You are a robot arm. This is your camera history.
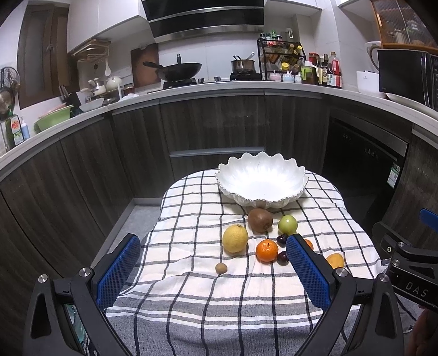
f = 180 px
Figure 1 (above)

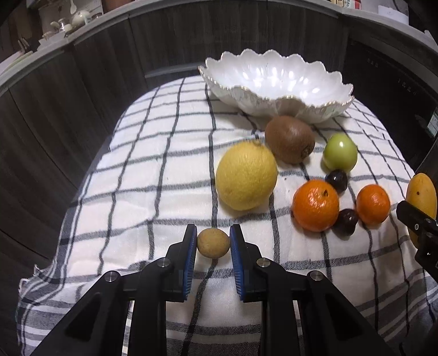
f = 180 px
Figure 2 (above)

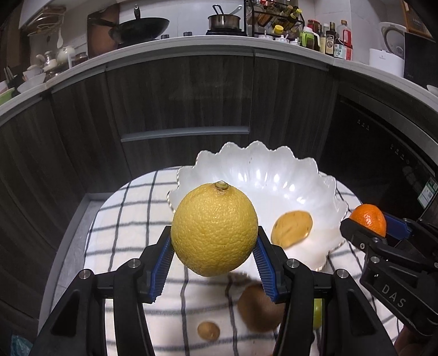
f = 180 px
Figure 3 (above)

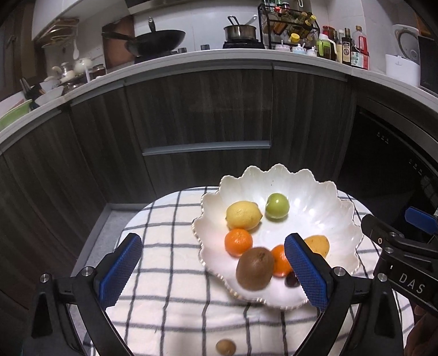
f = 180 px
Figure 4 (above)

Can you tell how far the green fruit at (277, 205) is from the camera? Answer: Looking through the camera, the green fruit at (277, 205) is about 30.9cm away.
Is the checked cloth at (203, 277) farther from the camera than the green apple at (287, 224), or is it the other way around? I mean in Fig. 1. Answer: Of the checked cloth at (203, 277) and the green apple at (287, 224), the one farther from the camera is the green apple.
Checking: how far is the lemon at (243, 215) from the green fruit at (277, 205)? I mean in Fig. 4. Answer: The straight-line distance between the lemon at (243, 215) and the green fruit at (277, 205) is 7.2cm.
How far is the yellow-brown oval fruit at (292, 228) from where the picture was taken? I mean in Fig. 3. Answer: The depth of the yellow-brown oval fruit at (292, 228) is 23.8cm.
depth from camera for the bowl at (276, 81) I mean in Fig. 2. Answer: From the lens, the bowl at (276, 81) is about 35.5cm away.
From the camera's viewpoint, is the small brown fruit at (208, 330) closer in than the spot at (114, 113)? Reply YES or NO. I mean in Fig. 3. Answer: YES
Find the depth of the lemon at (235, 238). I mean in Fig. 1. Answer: The camera is separated from the lemon at (235, 238) by 33.6cm.
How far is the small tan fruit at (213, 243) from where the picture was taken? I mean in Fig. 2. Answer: The depth of the small tan fruit at (213, 243) is 11.0cm.
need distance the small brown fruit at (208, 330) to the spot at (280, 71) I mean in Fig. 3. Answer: The actual distance between the small brown fruit at (208, 330) and the spot at (280, 71) is close to 79.0cm.
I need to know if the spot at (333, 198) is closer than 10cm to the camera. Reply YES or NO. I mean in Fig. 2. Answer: NO
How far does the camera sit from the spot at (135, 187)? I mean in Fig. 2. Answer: Seen from the camera, the spot at (135, 187) lies at a depth of 19.4cm.
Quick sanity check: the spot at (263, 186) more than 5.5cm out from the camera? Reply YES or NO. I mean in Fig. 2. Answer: YES
